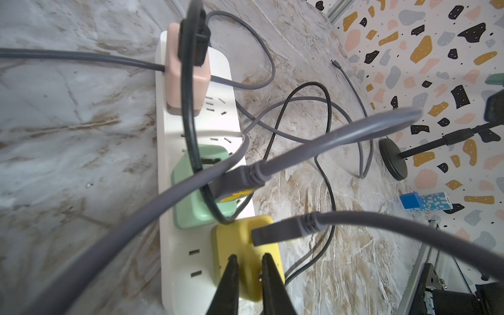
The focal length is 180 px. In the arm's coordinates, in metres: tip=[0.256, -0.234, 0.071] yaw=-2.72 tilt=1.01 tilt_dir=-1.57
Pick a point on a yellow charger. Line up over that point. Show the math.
Yellow charger: pixel (234, 239)
Spot straight below the gripper: (249, 264)
Gap right in the picture ≈ -0.007 m
Gap up in the picture ≈ 0.012 m
Picture right, in the arm's axes = (cos(yaw), sin(yaw)) = (cos(-2.72), sin(-2.72)) = (-0.912, -0.409)
Picture up, in the arm's axes = (-sin(yaw), cos(yaw)) = (0.409, -0.912)
Move = gap right × picture right + gap up × picture up = -0.007 × (-0.912, -0.409) + 0.012 × (0.409, -0.912) = (0.011, -0.008) m
Target = tip + move = (0.256, -0.234) + (0.011, -0.008) = (0.267, -0.242) m
Distance to move = √(0.011² + (-0.008)²) = 0.014 m
Lined up to begin with (within 0.02 m)? 0.014 < 0.02, so yes
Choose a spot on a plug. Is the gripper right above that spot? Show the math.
Plug: pixel (275, 231)
Spot straight below the gripper: (249, 264)
Gap right in the picture ≈ -0.001 m
Gap up in the picture ≈ 0.013 m
Picture right, in the arm's axes = (cos(yaw), sin(yaw)) = (cos(-2.72), sin(-2.72)) = (-0.912, -0.409)
Picture up, in the arm's axes = (-sin(yaw), cos(yaw)) = (0.409, -0.912)
Move = gap right × picture right + gap up × picture up = -0.001 × (-0.912, -0.409) + 0.013 × (0.409, -0.912) = (0.006, -0.011) m
Target = tip + move = (0.256, -0.234) + (0.006, -0.011) = (0.262, -0.245) m
Distance to move = √(0.006² + (-0.011)²) = 0.013 m
Lined up (within 0.02 m)? 0.013 < 0.02, so yes
